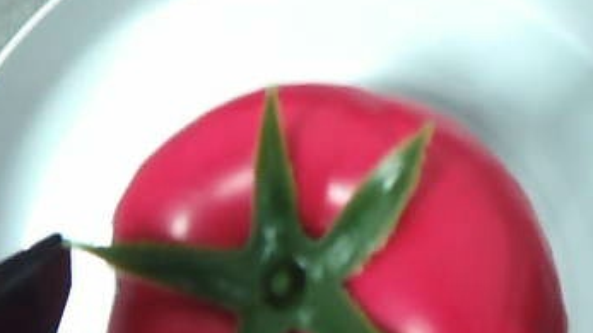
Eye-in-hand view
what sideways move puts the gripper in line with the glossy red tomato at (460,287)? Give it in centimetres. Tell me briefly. Probably 1.5 centimeters right.
